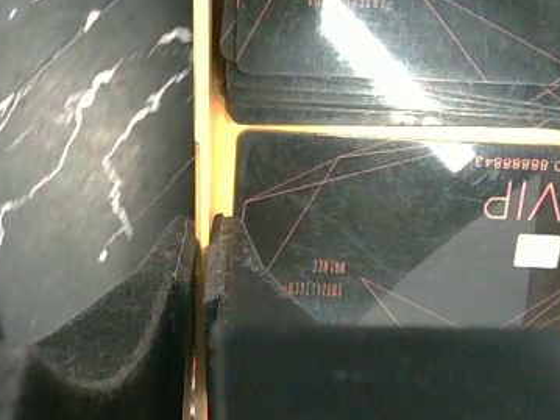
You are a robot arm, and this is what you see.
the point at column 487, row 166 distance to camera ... 5.7 inches
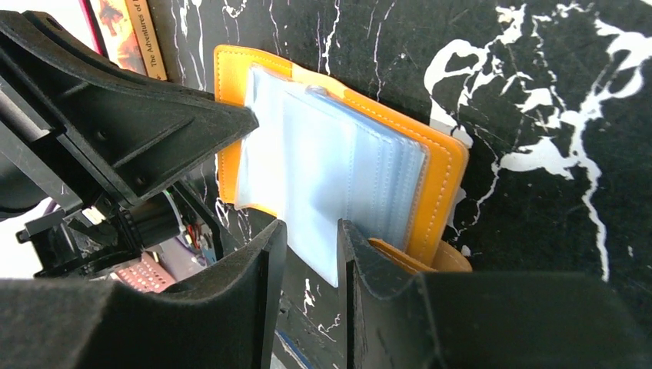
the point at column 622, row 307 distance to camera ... 1.3 inches
